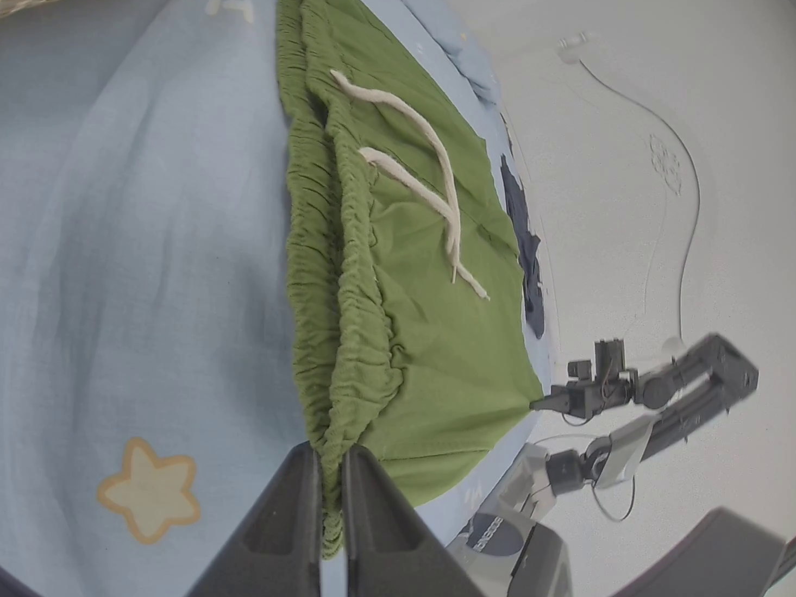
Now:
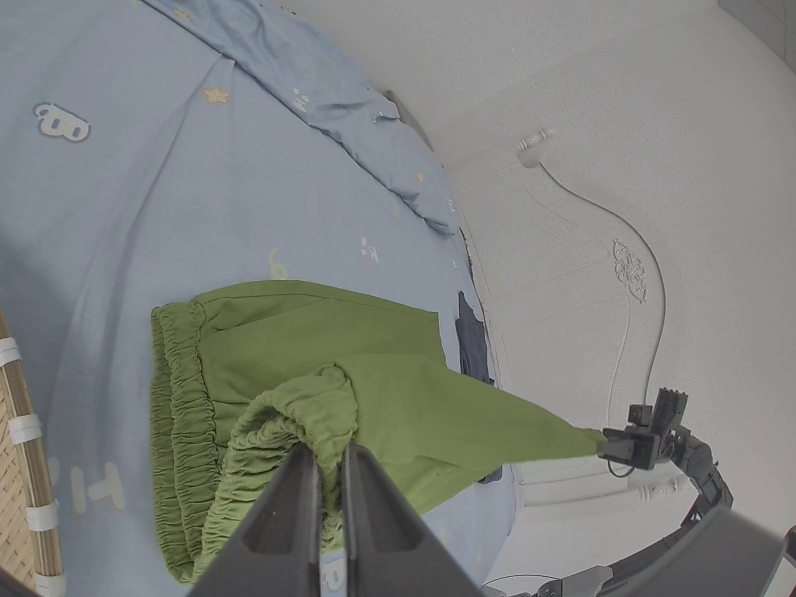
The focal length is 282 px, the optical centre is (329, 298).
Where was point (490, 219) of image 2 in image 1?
[530, 108]
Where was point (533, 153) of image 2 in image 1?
[573, 51]
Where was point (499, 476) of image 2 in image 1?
[541, 328]
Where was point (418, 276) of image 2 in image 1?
[464, 107]
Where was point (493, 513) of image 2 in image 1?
[536, 367]
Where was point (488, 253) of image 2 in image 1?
[528, 138]
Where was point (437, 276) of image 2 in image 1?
[481, 124]
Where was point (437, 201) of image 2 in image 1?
[479, 65]
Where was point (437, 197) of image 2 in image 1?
[479, 61]
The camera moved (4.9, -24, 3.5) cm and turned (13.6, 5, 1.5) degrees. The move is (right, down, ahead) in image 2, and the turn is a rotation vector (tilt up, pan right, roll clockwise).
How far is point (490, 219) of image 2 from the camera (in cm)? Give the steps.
In image 1: (530, 108)
Lens distortion: too large to triangulate
Estimated depth ≈ 105.5 cm
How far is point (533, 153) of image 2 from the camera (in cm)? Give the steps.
In image 1: (573, 51)
Lens distortion: too large to triangulate
Estimated depth ≈ 97.6 cm
